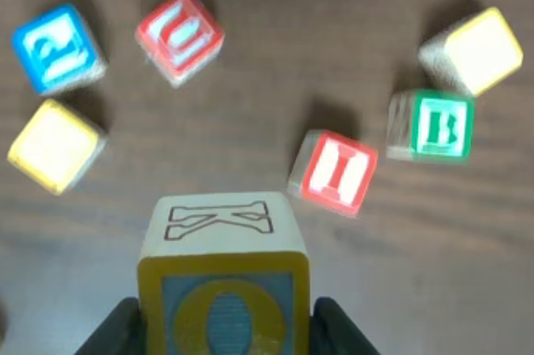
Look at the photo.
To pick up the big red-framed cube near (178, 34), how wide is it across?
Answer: 34 millimeters
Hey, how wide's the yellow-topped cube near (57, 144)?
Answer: 33 millimeters
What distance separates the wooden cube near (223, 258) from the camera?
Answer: 83 millimeters
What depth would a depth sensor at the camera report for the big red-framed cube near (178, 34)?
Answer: 230 millimeters
